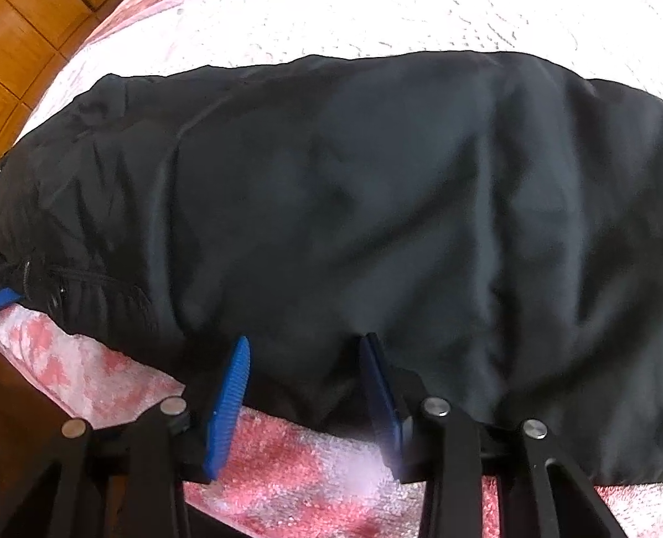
What's the distance between pixel <318, 225> and the pants at pixel <385, 208>? Answer: 1.1 inches.
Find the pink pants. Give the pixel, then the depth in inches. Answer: Pink pants not found.
